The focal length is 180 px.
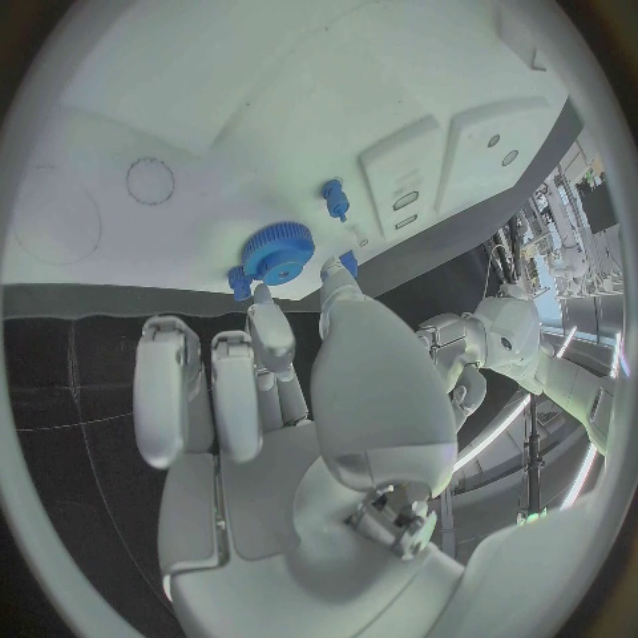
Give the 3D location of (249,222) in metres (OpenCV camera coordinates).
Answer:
(-0.042, -0.051, 0.108)

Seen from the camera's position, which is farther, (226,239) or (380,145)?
(226,239)

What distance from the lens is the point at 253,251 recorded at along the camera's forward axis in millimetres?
121

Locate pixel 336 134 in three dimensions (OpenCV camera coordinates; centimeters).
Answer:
(1.2, -7.4, 7.2)

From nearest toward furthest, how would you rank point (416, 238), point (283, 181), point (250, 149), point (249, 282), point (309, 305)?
point (250, 149) < point (283, 181) < point (249, 282) < point (416, 238) < point (309, 305)

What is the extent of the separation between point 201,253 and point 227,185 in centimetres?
5.4

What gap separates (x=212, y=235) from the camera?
0.103 metres

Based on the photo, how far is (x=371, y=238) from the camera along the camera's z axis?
194mm

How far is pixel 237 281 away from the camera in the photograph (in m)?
0.147

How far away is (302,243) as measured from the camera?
133 mm

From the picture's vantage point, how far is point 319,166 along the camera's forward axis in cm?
8.8

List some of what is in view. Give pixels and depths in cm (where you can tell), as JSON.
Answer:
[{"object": "small blue peg", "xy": [239, 282], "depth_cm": 14.8}, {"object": "board", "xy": [201, 108]}, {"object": "gear", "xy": [277, 254], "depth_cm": 12.7}]

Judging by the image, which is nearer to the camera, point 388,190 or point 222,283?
point 388,190

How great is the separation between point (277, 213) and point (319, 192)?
0.099ft

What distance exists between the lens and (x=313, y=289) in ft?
0.975

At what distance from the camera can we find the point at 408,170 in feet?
0.317

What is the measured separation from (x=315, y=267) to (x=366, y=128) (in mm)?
155
